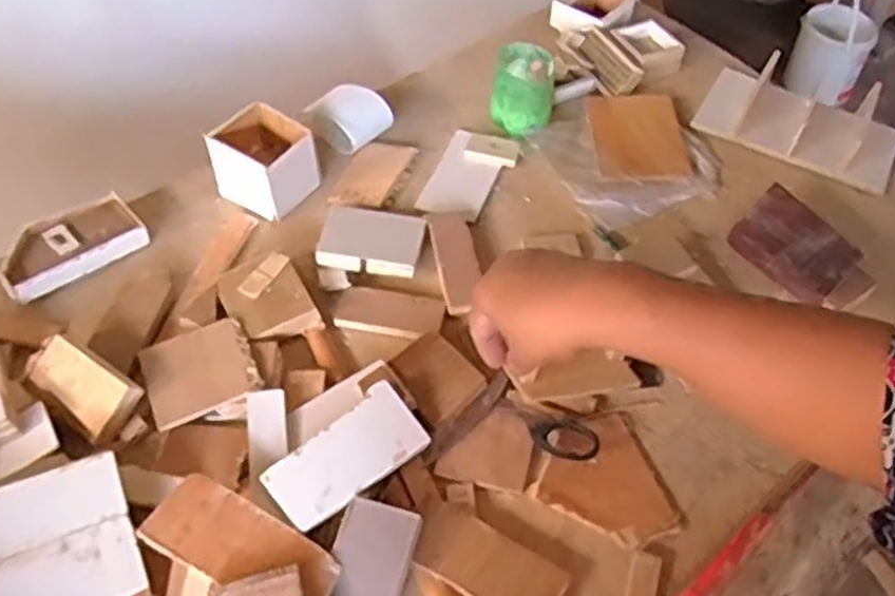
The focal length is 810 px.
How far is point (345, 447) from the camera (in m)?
0.53
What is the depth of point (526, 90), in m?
0.77
